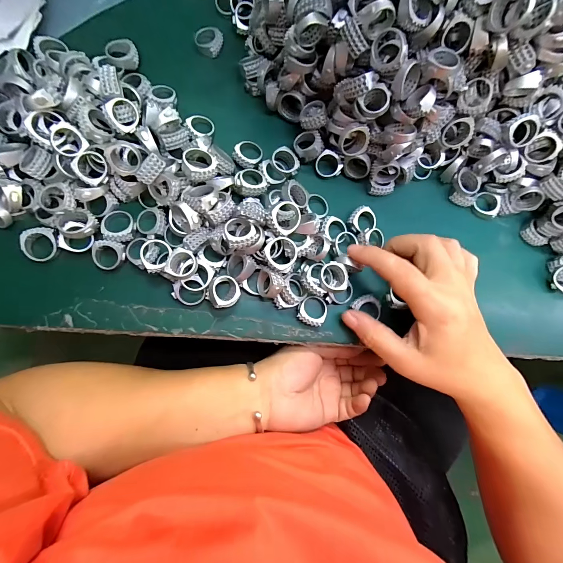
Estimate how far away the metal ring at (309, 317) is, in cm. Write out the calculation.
Edges: (312, 295), (312, 326)
Real span ≈ 2.5 cm
Span in the image = 326 - 295 = 31 px
Focal length ≈ 300 px
Distance = focal length * real span / span in the image = 300 * 2.5 / 31 = 24.2 cm
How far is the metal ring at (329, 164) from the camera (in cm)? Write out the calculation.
Edges: (328, 149), (328, 178)
Real span ≈ 2.5 cm
Span in the image = 178 - 149 = 29 px
Distance = focal length * real span / span in the image = 300 * 2.5 / 29 = 25.9 cm
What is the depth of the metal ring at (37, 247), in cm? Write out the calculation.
Edges: (19, 245), (57, 245)
Real span ≈ 2.8 cm
Span in the image = 57 - 19 = 38 px
Distance = focal length * real span / span in the image = 300 * 2.8 / 38 = 22.1 cm
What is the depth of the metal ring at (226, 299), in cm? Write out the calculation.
Edges: (224, 275), (224, 308)
Real span ≈ 2.5 cm
Span in the image = 308 - 275 = 33 px
Distance = focal length * real span / span in the image = 300 * 2.5 / 33 = 22.7 cm
